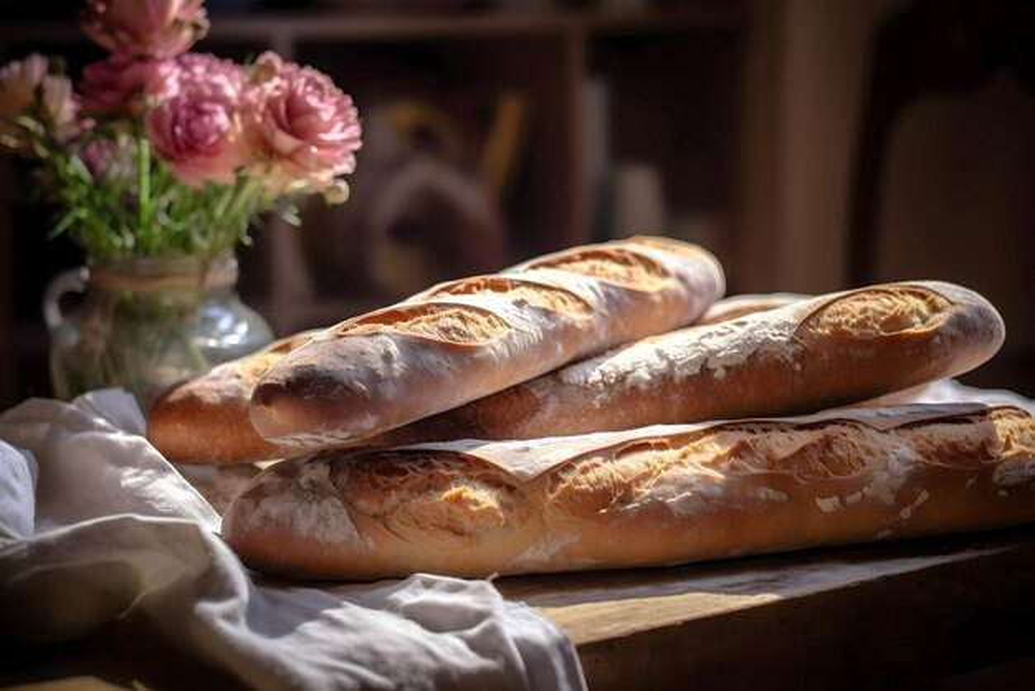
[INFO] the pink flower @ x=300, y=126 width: 9 centimeters
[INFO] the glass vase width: 13 centimeters
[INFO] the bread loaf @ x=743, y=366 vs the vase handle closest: The bread loaf
